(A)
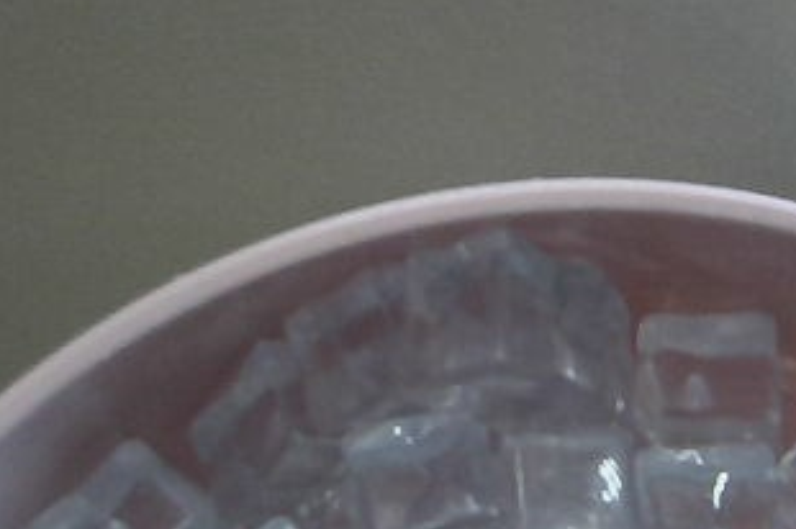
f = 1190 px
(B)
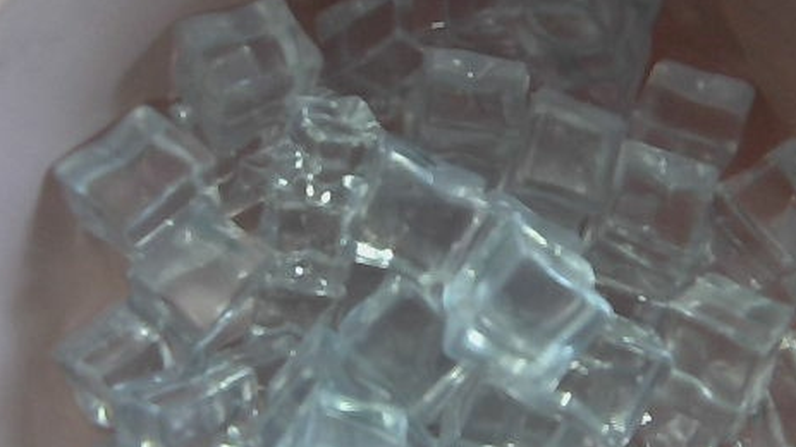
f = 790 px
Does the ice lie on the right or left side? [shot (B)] left
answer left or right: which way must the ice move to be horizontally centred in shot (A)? left
